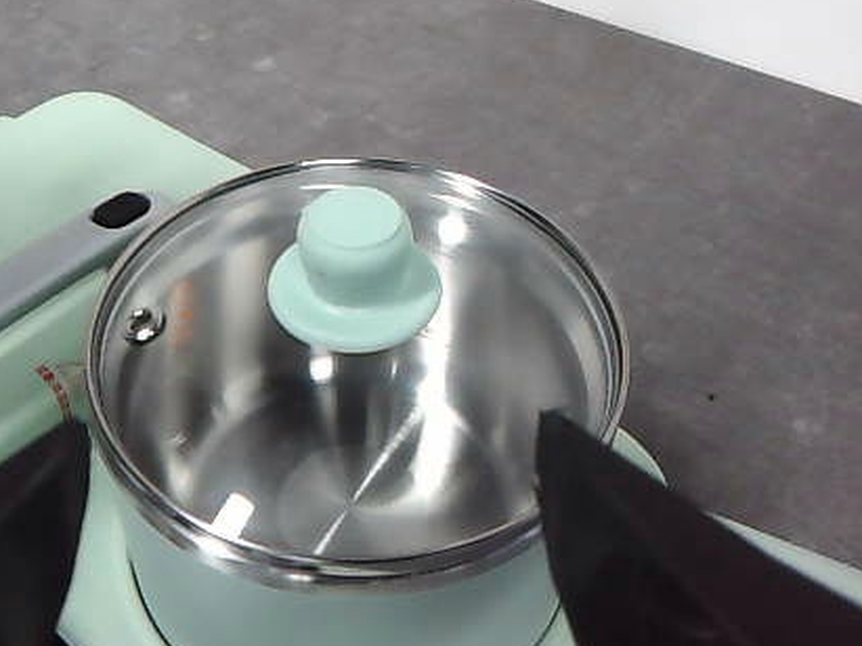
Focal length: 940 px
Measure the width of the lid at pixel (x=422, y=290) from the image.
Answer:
Approximately 15.2 cm.
